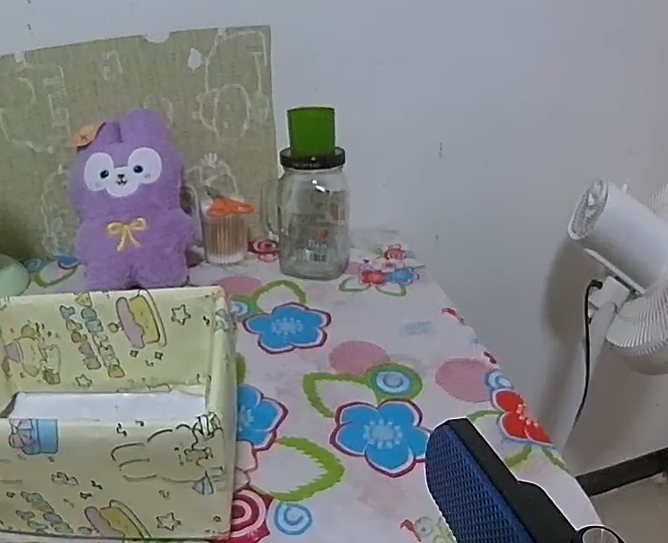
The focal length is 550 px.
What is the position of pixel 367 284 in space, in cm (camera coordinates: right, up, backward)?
(3.8, -1.5, -60.7)

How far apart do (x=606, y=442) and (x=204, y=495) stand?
112.4 centimetres

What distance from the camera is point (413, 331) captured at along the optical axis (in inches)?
20.35

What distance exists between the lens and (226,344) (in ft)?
1.058

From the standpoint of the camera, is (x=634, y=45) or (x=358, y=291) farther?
(x=634, y=45)

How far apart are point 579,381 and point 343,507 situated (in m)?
0.633

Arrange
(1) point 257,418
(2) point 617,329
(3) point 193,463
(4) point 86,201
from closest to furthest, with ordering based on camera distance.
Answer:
(3) point 193,463
(1) point 257,418
(4) point 86,201
(2) point 617,329

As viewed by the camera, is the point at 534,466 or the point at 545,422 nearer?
the point at 534,466

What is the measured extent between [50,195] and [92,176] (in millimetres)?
127

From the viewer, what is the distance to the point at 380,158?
0.722 meters

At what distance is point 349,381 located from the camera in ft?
1.464

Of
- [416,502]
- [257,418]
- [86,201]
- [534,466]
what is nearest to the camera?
[416,502]

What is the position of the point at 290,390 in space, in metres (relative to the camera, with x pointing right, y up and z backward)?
(-0.033, -0.094, -0.430)

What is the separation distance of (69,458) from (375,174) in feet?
1.861

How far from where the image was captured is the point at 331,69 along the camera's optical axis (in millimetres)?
662

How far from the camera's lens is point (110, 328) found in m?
0.375

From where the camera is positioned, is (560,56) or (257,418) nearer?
(257,418)

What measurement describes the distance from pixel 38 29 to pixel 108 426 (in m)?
0.549

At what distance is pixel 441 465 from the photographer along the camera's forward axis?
0.348 feet

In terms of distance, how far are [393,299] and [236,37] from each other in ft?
1.187

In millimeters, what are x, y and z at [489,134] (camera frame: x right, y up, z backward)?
(225, 188, -740)

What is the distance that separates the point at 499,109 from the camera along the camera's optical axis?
729 mm

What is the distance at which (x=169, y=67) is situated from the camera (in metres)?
0.617
